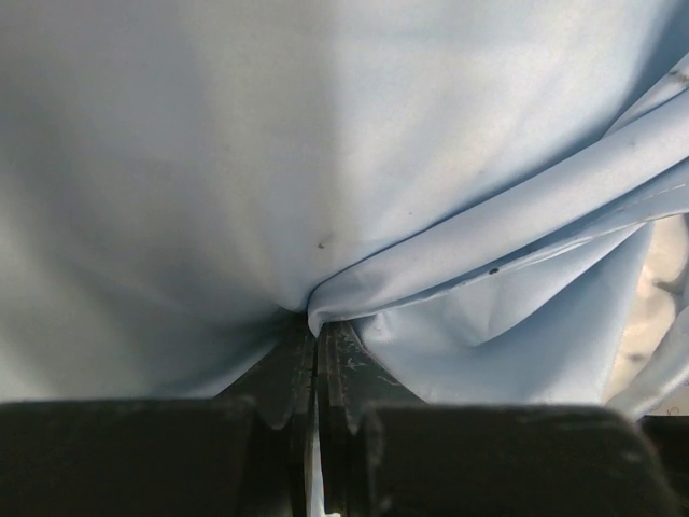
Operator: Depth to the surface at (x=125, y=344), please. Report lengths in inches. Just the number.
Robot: 5.5
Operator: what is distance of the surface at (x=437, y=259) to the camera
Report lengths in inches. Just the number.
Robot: 5.7
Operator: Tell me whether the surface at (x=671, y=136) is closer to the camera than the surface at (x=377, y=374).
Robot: nope
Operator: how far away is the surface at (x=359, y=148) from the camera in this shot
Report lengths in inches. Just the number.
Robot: 5.1
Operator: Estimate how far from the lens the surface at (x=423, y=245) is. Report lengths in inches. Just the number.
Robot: 5.7
